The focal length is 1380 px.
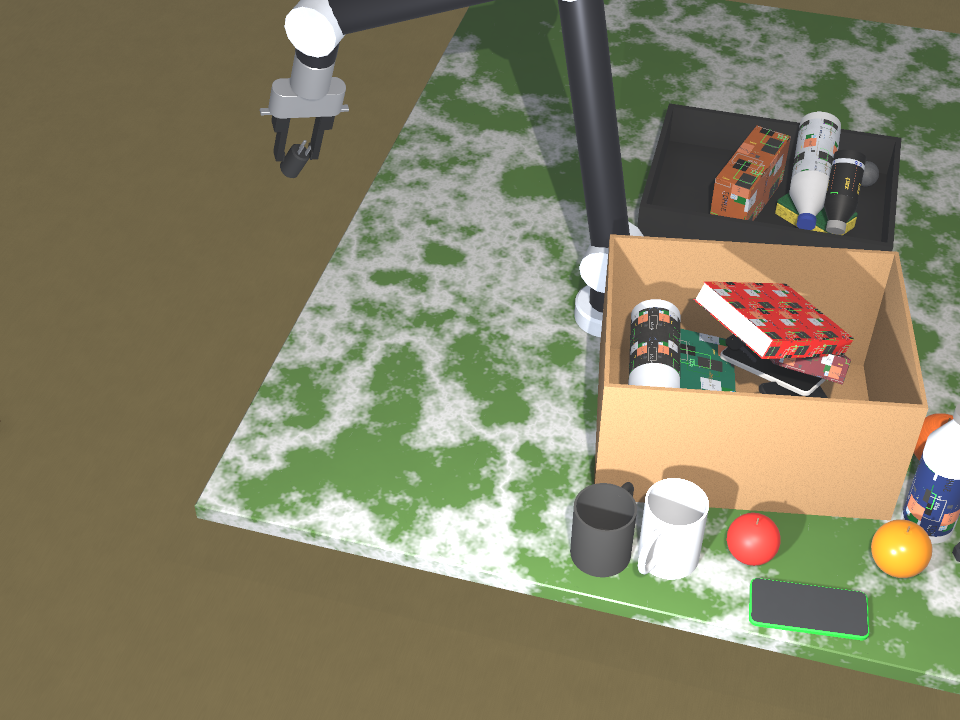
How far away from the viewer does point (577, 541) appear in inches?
69.64

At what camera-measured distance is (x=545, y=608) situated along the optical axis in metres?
2.49

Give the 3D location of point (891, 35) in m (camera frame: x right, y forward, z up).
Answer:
(0.813, 2.727, 0.641)

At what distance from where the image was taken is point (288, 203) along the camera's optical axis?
3.32 m

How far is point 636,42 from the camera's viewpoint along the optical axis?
270.6 centimetres

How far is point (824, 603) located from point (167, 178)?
2.17 metres

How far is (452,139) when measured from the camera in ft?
8.12

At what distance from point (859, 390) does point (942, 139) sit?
68.7 centimetres

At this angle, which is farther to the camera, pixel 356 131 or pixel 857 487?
pixel 356 131

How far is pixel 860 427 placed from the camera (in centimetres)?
173.9

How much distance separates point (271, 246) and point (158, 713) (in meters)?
1.23

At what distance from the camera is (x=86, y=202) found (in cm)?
332.2

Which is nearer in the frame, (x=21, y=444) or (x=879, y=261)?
(x=879, y=261)

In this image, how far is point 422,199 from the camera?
2.35 metres

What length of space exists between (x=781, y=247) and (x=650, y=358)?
9.90 inches

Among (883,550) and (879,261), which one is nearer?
(883,550)

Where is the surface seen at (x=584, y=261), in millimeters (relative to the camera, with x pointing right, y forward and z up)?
(153, 2025, 145)
